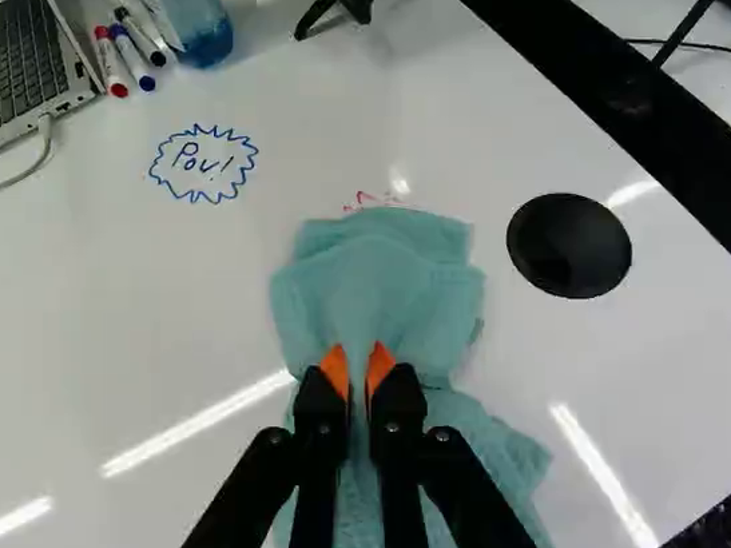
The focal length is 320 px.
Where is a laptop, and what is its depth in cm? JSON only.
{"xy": [24, 59], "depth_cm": 36.9}
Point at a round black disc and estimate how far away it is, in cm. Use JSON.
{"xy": [571, 243], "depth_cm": 24.5}
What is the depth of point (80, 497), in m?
0.23
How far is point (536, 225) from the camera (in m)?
0.25
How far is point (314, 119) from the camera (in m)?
0.31
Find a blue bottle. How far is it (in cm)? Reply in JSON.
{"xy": [189, 19], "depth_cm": 30.4}
